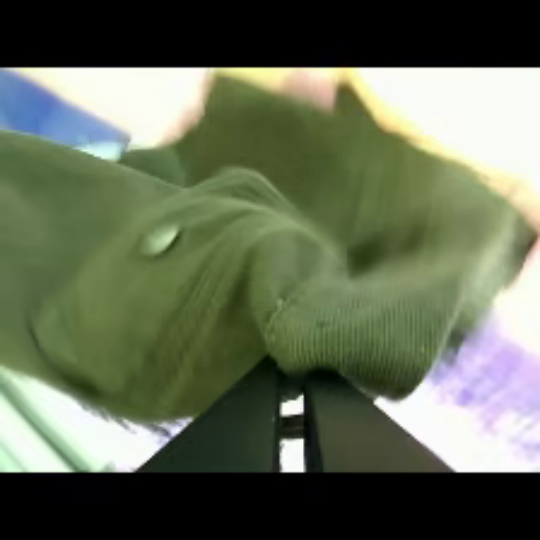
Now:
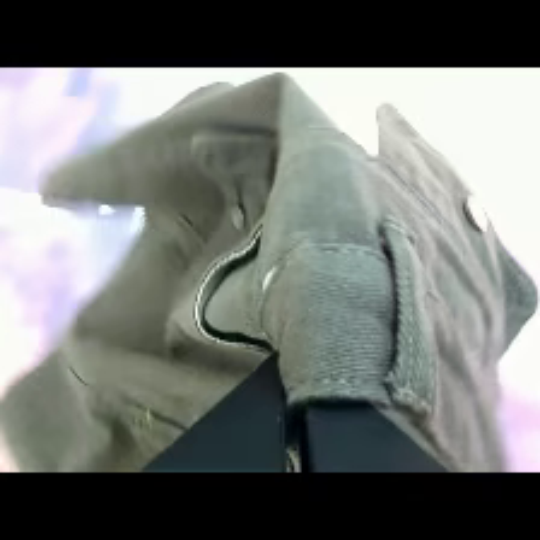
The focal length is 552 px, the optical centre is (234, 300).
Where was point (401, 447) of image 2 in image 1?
on the gripper
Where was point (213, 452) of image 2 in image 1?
on the gripper
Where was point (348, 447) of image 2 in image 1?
on the gripper
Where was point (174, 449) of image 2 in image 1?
on the gripper
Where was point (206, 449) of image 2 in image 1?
on the gripper
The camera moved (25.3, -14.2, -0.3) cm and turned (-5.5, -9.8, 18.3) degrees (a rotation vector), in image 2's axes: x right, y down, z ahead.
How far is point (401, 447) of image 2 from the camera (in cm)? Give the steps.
Match in image 1: it moves with the camera, so can't triangulate
Depth ≈ 10.4 cm
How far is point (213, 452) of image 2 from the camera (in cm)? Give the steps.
Match in image 1: it moves with the camera, so can't triangulate
Depth ≈ 10.5 cm
